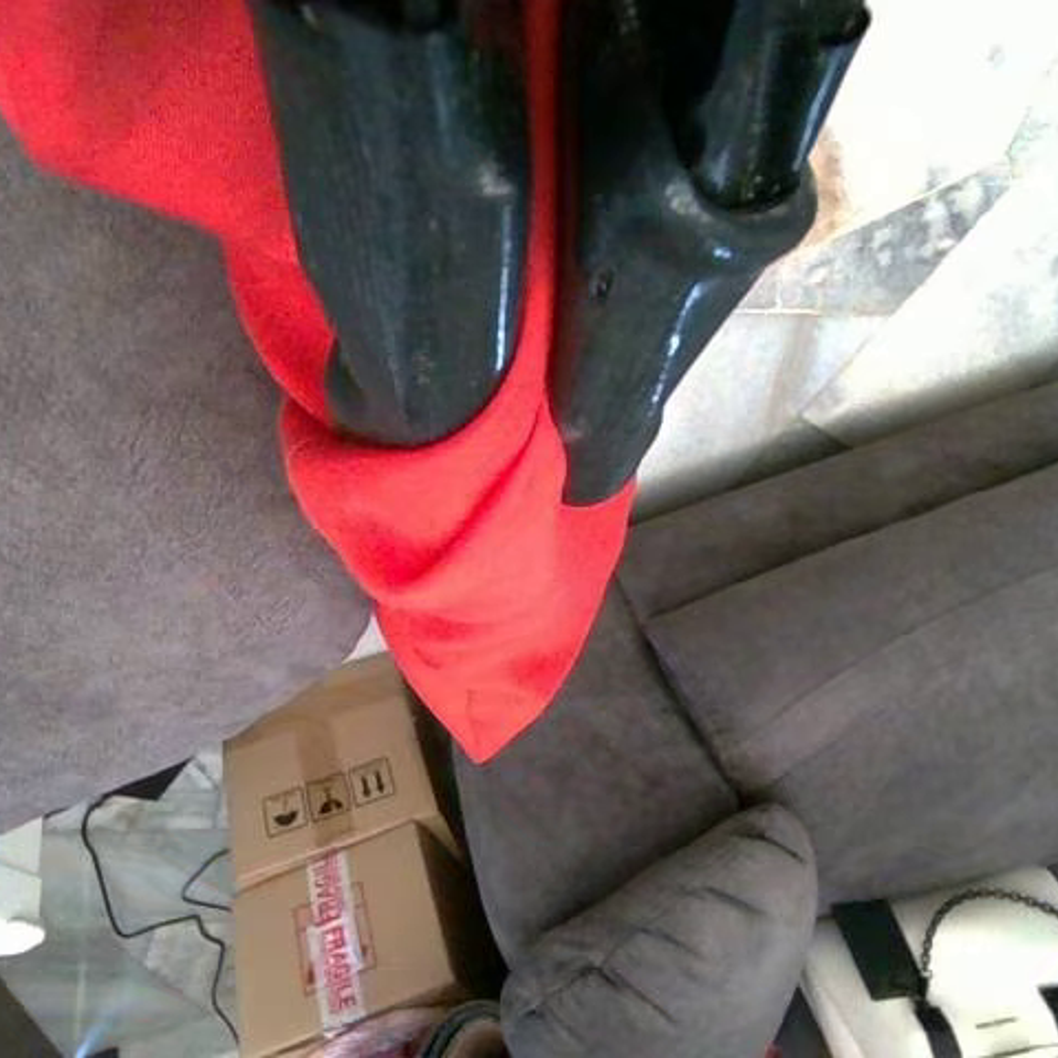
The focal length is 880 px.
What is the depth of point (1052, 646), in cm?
77.8
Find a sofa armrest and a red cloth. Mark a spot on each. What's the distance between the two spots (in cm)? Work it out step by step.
Sofa armrest: at (682, 964), depth ≈ 63.6 cm
Red cloth: at (135, 98), depth ≈ 7.5 cm
Offset in the image plane ≈ 40.1 cm
Depth offset = 63.6 − 7.5 = 56.1 cm
Straight-line distance = √(offset in the image plane² + depth offset²) = √(40.1² + 56.1²) = 69.0 cm
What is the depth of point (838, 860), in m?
0.841
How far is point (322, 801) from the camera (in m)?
1.008
